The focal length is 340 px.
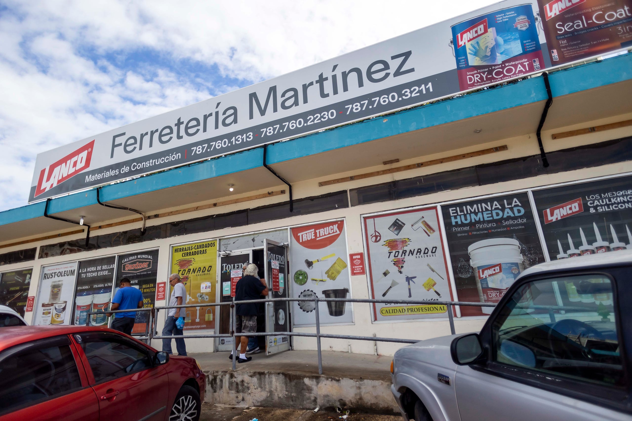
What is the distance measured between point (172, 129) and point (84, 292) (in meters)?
5.47

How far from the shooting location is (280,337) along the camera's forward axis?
7.02 metres

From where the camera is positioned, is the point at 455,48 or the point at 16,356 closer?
the point at 16,356

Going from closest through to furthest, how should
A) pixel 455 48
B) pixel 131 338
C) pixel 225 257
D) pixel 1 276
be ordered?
pixel 131 338 → pixel 455 48 → pixel 225 257 → pixel 1 276

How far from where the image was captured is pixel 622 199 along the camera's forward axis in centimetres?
588

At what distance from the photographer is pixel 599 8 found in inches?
240

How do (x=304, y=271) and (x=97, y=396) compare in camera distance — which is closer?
(x=97, y=396)

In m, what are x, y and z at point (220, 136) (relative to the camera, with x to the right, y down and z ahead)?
(-2.33, -1.81, 8.32)

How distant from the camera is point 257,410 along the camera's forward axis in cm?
491

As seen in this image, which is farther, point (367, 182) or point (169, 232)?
point (169, 232)

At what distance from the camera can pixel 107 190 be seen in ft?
27.8

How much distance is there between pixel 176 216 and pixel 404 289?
6.26 m

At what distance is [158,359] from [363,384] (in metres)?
2.60

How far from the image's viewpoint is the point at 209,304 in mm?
5828

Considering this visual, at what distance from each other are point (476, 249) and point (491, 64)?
3545 millimetres

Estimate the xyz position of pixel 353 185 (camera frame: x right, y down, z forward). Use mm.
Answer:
(840, -564, 7684)

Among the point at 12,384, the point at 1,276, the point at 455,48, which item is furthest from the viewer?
the point at 1,276

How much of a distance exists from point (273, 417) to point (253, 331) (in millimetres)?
1921

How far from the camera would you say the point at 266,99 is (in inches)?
323

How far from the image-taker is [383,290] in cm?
698

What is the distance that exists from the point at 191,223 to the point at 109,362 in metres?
6.17

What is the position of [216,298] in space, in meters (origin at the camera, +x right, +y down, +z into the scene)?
(-2.40, 2.12, 8.18)

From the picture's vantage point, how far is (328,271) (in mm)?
7496
